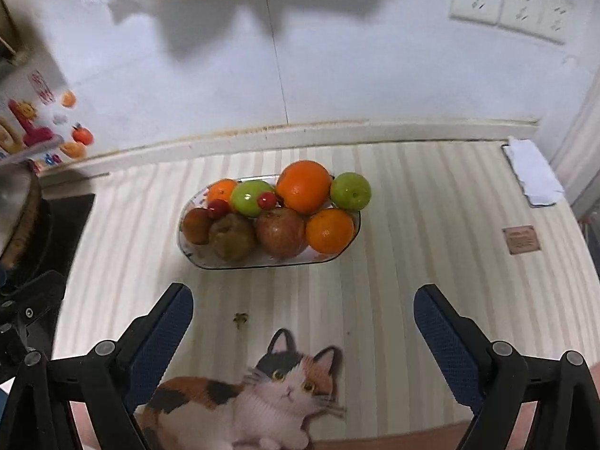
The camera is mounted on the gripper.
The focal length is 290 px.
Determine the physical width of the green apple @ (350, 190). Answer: 5.4 centimetres
